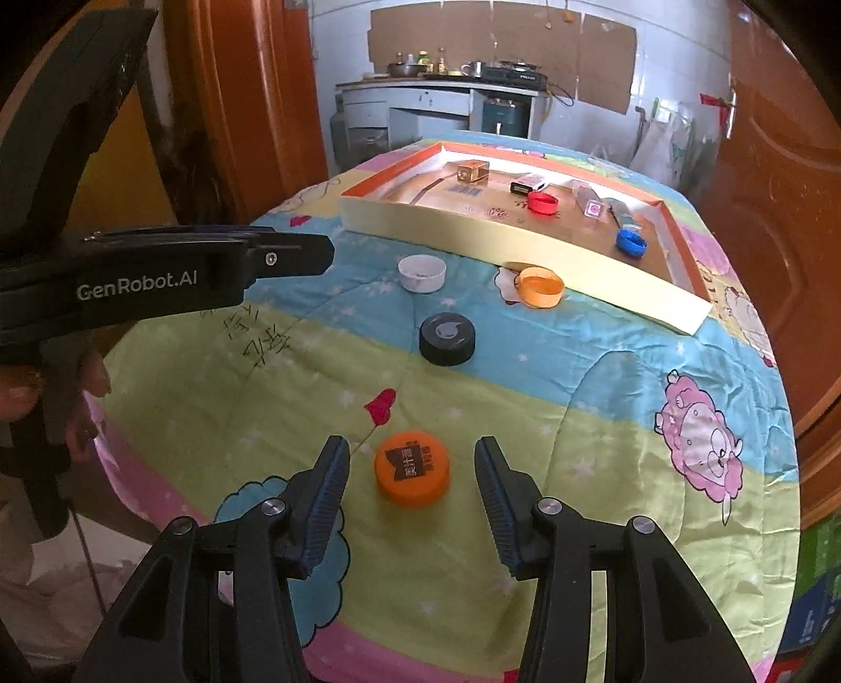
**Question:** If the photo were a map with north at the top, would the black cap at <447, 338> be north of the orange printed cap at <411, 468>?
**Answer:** Yes

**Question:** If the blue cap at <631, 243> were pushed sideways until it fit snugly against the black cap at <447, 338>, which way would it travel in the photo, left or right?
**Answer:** Left

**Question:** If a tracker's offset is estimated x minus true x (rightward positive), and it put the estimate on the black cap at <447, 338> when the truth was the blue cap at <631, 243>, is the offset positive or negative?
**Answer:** Negative

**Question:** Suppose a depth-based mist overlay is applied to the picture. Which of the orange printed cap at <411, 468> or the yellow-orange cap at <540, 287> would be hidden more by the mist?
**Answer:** The yellow-orange cap

